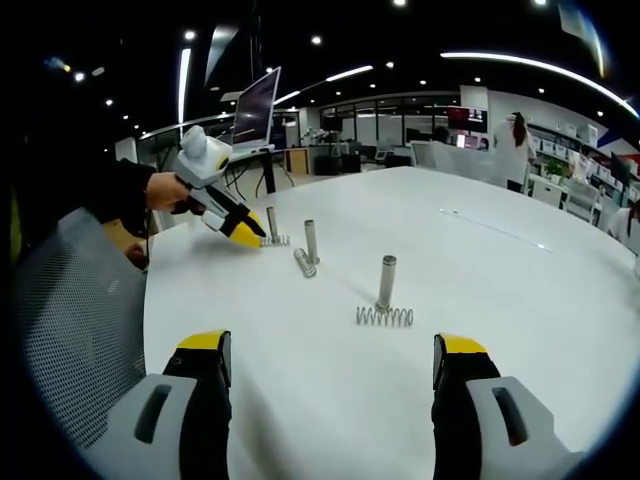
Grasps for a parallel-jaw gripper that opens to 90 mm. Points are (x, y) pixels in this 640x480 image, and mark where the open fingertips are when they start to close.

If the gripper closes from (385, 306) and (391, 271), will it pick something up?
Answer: Yes

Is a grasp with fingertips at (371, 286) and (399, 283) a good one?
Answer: Yes

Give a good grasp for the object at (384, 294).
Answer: [[360, 295], [410, 279]]

